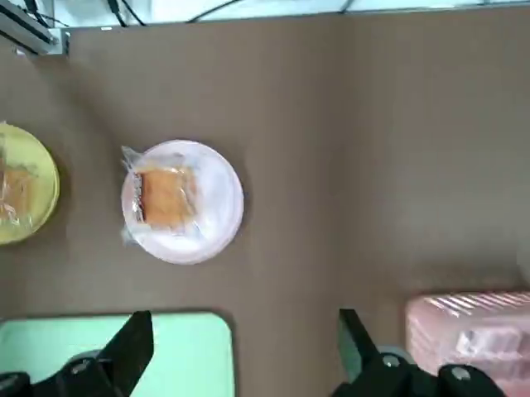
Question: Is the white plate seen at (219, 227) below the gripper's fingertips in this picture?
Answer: no

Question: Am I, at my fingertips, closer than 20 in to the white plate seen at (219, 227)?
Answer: yes

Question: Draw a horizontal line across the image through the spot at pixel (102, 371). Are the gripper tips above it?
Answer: yes

